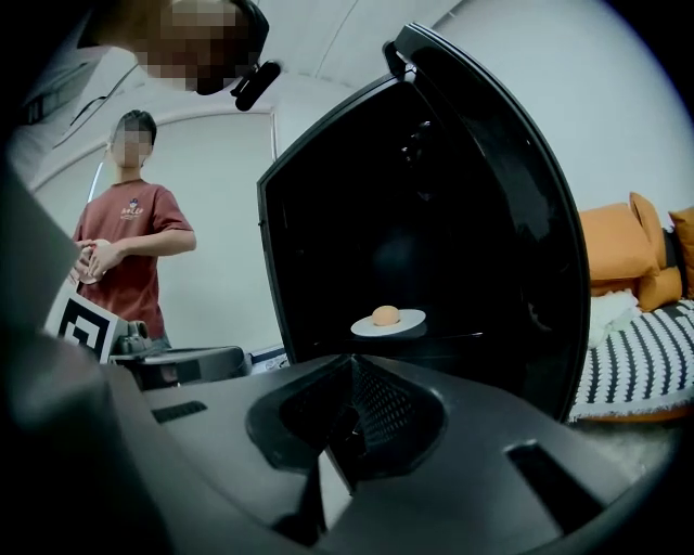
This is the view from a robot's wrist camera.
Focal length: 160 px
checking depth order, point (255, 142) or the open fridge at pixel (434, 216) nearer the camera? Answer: open fridge at pixel (434, 216)
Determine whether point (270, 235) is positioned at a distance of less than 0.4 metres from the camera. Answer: Yes.
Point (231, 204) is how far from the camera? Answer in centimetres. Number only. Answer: 93.9
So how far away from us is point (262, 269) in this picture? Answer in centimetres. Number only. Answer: 98.2
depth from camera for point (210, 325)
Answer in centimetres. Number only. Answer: 77.1
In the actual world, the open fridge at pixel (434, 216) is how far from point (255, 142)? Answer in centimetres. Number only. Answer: 155.6
